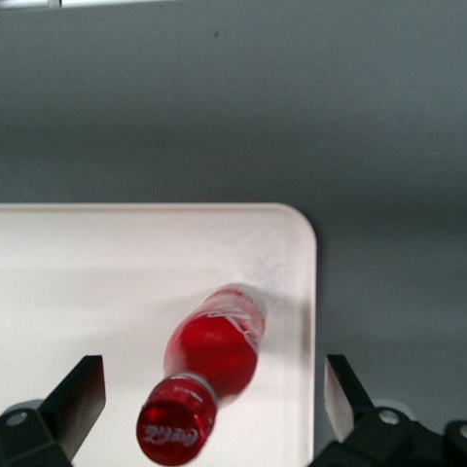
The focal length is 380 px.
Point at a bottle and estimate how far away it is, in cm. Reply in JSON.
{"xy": [211, 352], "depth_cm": 19.5}
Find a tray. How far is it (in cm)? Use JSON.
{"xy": [31, 287], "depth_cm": 33.5}
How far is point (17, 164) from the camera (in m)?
0.336
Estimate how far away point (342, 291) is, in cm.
31.2
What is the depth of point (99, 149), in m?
0.330
